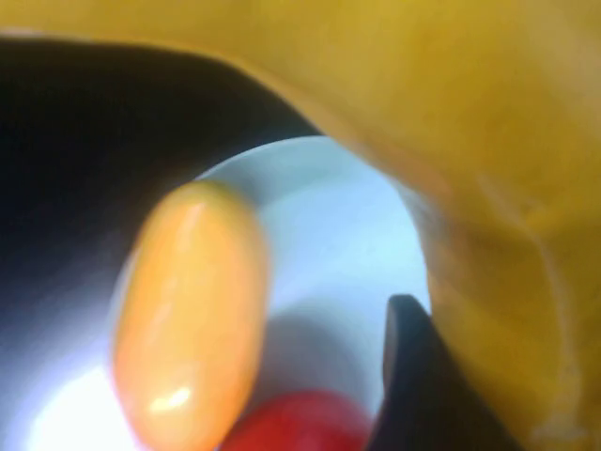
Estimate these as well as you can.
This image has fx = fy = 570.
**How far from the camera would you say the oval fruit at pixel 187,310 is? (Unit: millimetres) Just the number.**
209

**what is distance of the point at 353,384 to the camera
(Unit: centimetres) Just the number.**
28.6

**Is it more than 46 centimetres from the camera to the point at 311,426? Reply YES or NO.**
NO.

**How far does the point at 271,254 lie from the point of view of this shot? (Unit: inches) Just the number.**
10.4

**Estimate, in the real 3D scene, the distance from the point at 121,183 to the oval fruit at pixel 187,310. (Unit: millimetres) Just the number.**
69

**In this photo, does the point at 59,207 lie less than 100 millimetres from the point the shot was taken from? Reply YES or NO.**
NO.

